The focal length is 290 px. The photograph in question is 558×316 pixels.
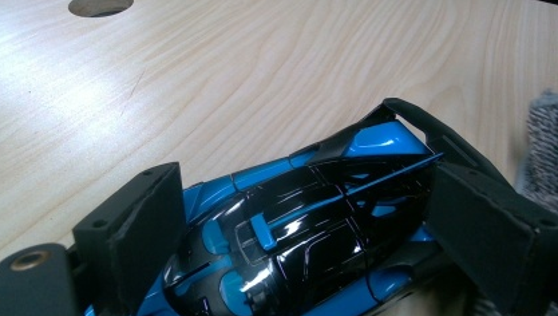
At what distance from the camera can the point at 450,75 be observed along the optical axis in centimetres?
20.1

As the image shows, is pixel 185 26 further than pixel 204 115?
Yes

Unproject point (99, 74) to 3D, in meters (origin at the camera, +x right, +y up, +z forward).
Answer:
(-0.113, 0.053, 0.180)

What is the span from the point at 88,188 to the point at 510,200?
154 mm

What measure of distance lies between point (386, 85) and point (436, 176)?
123mm

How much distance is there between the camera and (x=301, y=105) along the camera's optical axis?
17.3 centimetres

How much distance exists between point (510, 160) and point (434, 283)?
9.2cm

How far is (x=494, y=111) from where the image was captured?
0.180 m

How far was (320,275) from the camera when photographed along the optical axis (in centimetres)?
8.4

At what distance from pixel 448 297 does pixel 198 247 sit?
0.315ft

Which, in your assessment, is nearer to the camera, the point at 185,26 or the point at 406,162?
the point at 406,162

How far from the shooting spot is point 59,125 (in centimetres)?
15.3

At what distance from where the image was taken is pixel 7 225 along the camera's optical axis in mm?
118

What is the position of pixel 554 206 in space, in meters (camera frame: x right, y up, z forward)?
(0.123, -0.022, 0.130)

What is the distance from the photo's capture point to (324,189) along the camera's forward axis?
96 mm

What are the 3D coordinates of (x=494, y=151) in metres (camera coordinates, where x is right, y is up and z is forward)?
(0.119, 0.003, 0.159)

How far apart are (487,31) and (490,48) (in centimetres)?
2.9

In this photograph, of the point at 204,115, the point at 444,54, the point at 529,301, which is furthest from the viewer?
the point at 444,54

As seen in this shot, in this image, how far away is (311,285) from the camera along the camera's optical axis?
83 millimetres

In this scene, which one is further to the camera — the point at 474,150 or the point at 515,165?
the point at 515,165

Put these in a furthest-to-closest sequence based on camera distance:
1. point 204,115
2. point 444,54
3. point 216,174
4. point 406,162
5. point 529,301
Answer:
point 444,54, point 204,115, point 216,174, point 406,162, point 529,301

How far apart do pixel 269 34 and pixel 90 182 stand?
0.159 metres

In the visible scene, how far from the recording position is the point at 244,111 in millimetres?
167
